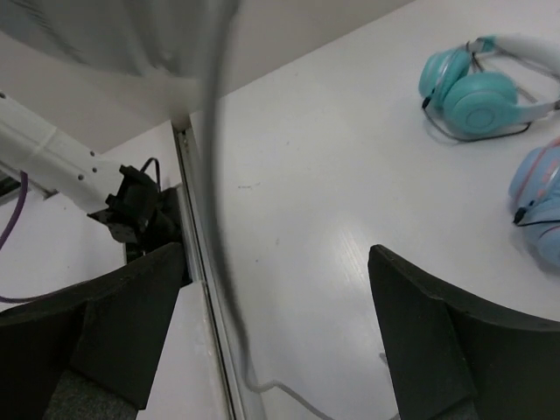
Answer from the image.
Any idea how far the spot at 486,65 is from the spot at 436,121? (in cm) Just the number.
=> 14.1
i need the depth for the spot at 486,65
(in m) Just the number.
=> 0.555
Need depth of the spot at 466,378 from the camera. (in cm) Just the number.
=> 6.8
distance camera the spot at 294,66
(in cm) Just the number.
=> 71.2
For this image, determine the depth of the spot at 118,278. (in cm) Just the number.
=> 10.1
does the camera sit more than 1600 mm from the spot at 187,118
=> no
